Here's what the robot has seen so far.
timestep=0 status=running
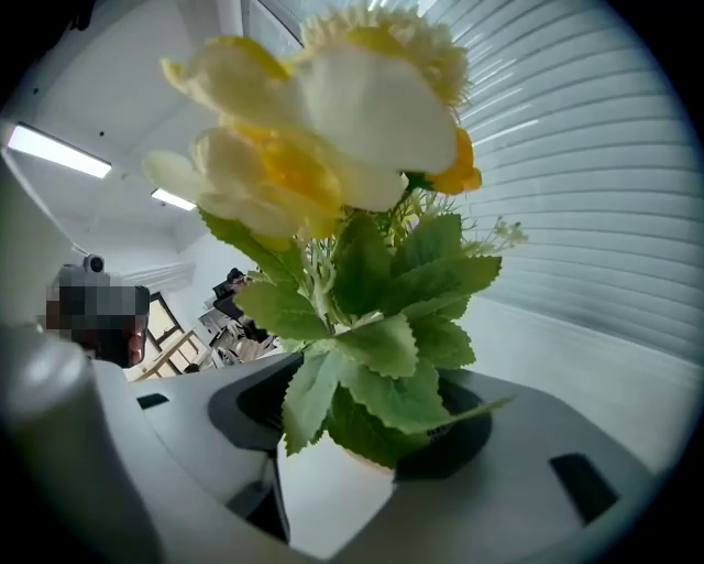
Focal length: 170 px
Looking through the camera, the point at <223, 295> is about six feet away.
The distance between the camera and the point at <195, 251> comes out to eleven feet.
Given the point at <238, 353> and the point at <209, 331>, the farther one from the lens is the point at <209, 331>.
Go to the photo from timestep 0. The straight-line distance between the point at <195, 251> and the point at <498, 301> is seventeen feet.
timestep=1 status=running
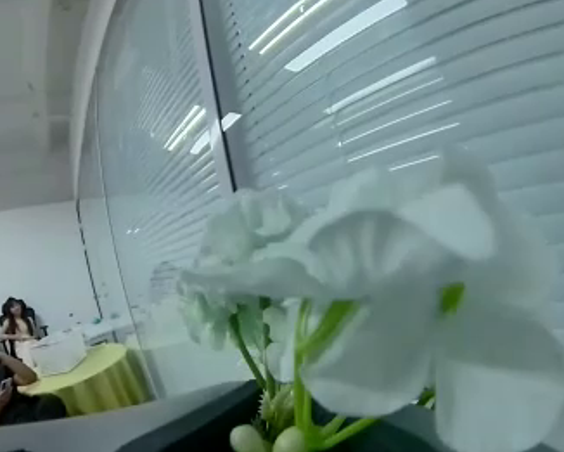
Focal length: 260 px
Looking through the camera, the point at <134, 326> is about four feet away.
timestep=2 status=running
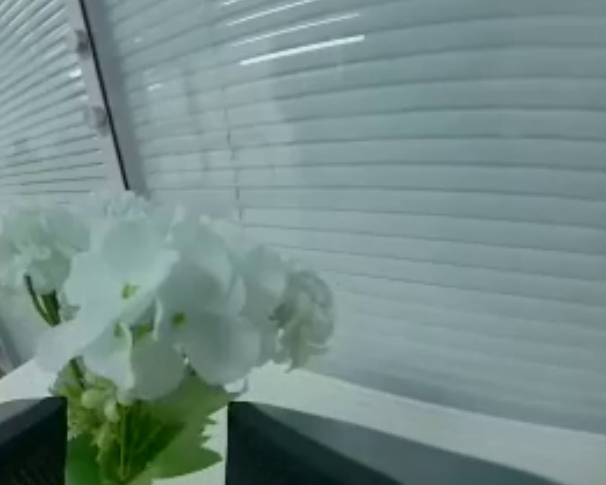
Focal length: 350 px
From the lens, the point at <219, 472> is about one foot away.
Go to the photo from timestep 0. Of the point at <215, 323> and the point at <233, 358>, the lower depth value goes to the point at <233, 358>.
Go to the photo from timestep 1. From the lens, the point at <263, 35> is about one foot away.
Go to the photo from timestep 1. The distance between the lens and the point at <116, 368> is four feet.
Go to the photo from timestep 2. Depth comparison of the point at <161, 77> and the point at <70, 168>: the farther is the point at <70, 168>.
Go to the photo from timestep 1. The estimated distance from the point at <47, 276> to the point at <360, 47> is fifteen feet.
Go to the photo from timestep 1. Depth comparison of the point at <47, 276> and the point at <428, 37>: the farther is the point at <47, 276>.
